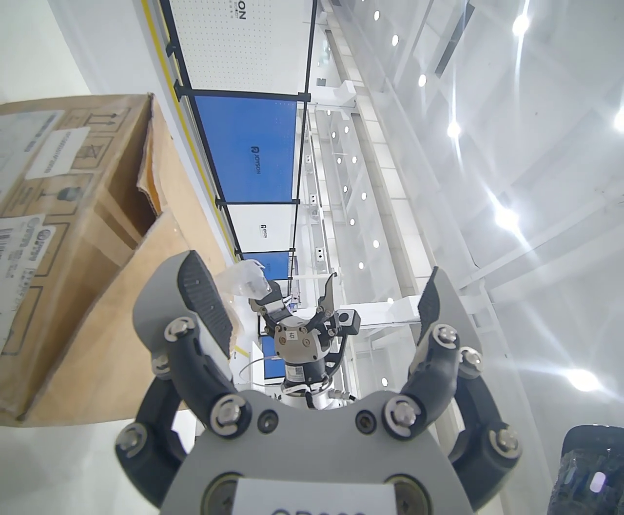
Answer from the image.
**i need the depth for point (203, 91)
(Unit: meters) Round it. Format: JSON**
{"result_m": 1.99}

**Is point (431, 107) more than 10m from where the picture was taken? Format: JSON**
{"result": false}

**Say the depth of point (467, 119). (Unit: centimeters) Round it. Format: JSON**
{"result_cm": 449}

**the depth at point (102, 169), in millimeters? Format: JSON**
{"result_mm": 141}

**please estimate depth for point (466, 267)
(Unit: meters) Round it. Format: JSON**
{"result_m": 5.23}

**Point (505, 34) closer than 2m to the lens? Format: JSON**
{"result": false}

